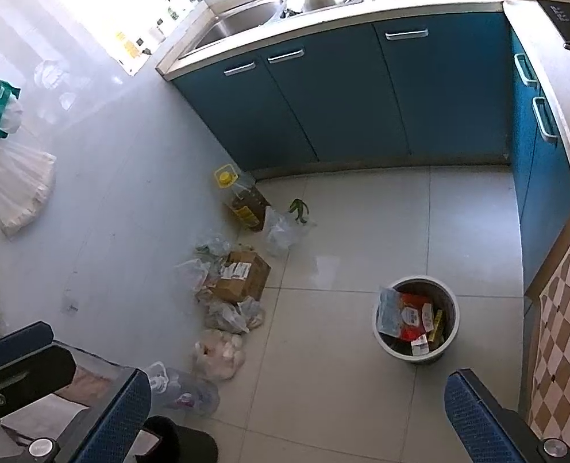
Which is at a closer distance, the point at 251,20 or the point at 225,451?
the point at 225,451

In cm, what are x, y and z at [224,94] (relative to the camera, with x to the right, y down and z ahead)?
(-22.9, -52.5, 128.9)

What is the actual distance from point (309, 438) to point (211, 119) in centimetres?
126.5

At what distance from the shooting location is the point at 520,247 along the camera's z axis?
1.044m

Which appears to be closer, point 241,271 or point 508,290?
point 508,290

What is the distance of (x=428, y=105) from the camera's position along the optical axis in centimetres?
111.1

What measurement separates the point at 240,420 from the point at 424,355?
0.731m

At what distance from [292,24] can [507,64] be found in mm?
679

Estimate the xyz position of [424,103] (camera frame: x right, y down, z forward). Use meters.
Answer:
(0.469, -0.448, 1.106)

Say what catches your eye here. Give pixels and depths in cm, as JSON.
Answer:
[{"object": "tipped black cup", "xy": [176, 449], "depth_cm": 104.5}]

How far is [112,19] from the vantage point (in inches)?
41.21

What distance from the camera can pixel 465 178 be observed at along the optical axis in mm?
1281

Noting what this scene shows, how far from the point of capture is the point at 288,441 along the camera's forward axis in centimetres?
105.6

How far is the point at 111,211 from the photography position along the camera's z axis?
3.441ft

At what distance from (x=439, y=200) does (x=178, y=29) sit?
1279 millimetres

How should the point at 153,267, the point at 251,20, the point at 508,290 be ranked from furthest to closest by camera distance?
the point at 251,20, the point at 153,267, the point at 508,290

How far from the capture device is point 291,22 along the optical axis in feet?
3.388

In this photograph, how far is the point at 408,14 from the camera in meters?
0.842
